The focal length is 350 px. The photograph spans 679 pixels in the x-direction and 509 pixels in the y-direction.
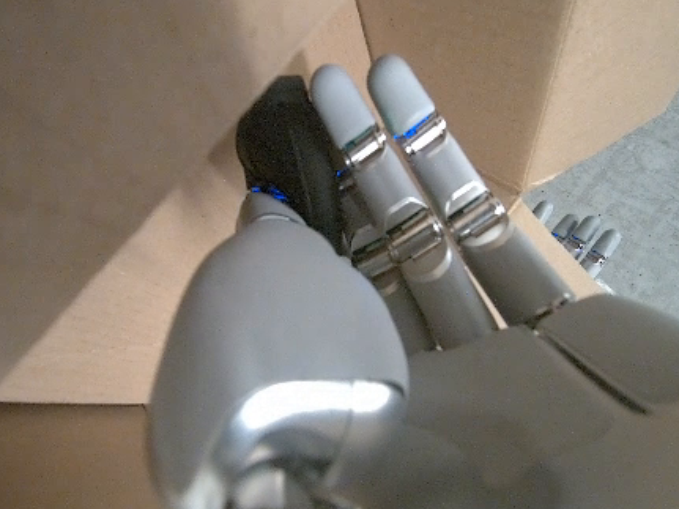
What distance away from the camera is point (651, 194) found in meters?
0.894

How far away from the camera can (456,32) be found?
0.191 metres

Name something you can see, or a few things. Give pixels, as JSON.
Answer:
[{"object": "air blower", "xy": [290, 150]}]

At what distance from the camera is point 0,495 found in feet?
0.536

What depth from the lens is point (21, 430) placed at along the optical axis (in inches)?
7.57

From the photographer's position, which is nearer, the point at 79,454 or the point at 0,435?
the point at 0,435

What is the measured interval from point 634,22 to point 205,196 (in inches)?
9.17

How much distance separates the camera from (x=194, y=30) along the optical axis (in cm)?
4.2

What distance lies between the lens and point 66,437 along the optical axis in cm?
21.0

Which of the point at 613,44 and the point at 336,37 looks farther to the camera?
the point at 336,37

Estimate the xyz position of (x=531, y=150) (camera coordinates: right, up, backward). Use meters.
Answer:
(0.117, 0.058, -0.215)

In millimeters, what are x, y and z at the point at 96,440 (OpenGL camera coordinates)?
(-159, -112, -224)

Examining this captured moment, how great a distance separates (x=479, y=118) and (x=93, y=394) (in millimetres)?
309

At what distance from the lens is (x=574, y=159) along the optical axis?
24.2 centimetres

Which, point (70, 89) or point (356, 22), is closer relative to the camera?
point (70, 89)

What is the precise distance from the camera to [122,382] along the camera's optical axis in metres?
0.249

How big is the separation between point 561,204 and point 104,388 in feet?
3.440

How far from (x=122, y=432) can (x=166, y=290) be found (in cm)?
10.3
